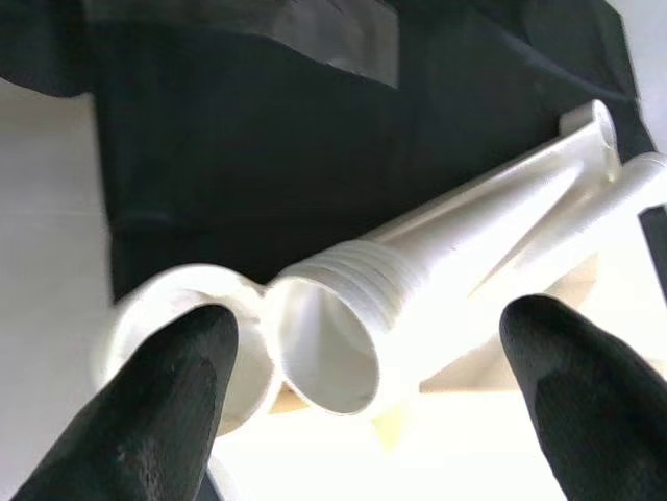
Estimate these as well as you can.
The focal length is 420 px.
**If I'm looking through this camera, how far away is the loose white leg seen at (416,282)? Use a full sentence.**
From the lens, the loose white leg seen at (416,282) is about 0.142 m away.

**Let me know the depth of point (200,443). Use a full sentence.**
Seen from the camera, point (200,443) lies at a depth of 0.080 m.

